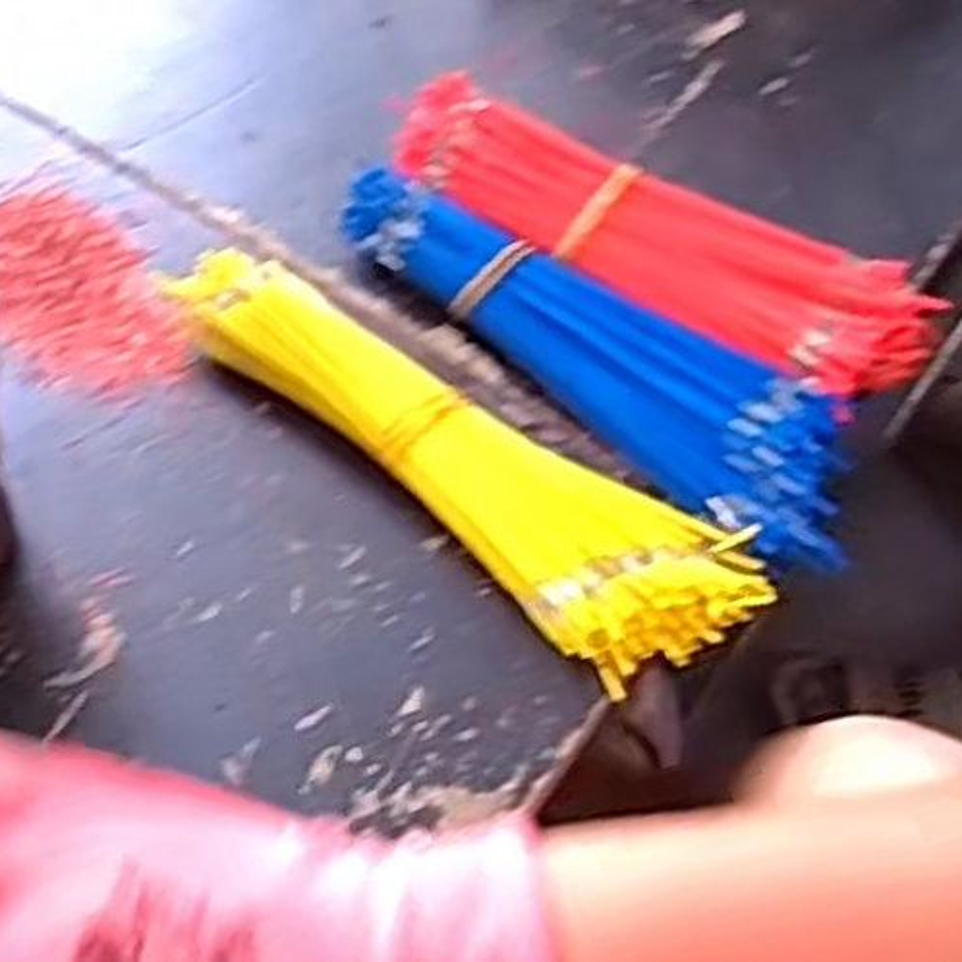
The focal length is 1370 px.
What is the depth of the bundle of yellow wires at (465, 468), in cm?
55.8
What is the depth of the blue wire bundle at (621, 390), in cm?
59.0
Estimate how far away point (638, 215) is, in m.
0.608
